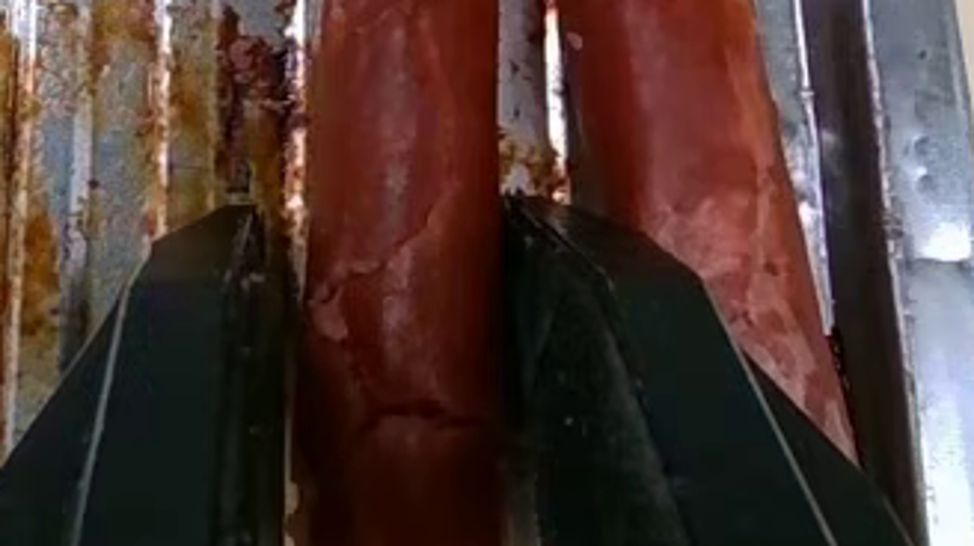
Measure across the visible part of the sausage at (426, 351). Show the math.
Real span ~ 1.5 cm
Endpoints: (300, 357), (499, 348)
Apparent span = sqrt((499 - 300)**2 + (357 - 348)**2) = 199 px
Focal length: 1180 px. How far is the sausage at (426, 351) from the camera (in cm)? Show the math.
Depth = focal length * real span / apparent span = 1180 * 1.5 / 199 = 8.9 cm
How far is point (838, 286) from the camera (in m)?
0.113
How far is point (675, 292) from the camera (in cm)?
7.7
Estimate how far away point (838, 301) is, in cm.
11.3
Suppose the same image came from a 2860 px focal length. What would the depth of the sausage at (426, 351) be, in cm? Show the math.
Depth = focal length * real span / apparent span = 2860 * 1.5 / 199 = 21.6 cm
